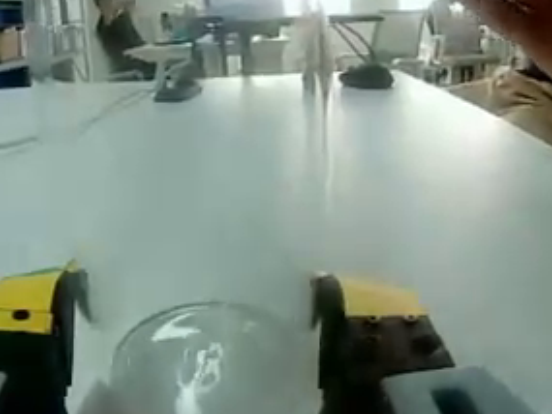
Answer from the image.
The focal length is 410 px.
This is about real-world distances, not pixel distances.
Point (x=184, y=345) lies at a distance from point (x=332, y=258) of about 9.4 cm.
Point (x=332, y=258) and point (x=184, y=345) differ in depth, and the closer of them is point (x=184, y=345).
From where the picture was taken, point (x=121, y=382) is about 12.9 cm away.
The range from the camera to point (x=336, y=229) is 24.5 cm.
